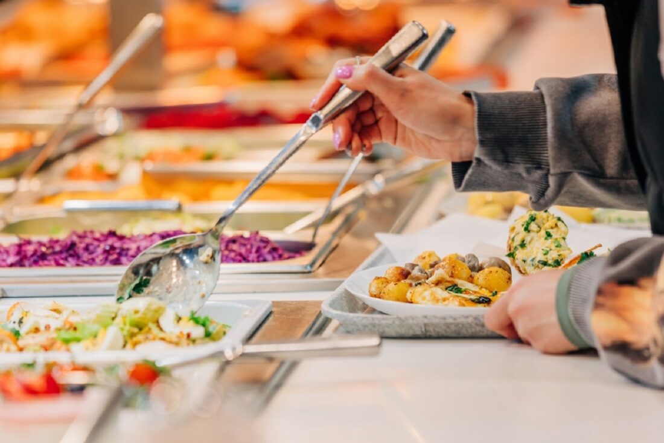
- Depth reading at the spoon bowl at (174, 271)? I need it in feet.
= 4.2
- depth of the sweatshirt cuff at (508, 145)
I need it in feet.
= 4.2
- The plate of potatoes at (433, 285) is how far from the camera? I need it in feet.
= 4.0
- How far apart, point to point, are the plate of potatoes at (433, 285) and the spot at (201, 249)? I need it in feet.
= 0.7
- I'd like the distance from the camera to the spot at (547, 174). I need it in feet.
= 4.2
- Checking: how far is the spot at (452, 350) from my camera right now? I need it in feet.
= 3.8
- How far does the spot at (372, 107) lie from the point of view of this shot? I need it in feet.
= 4.6
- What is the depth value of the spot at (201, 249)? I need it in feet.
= 4.3
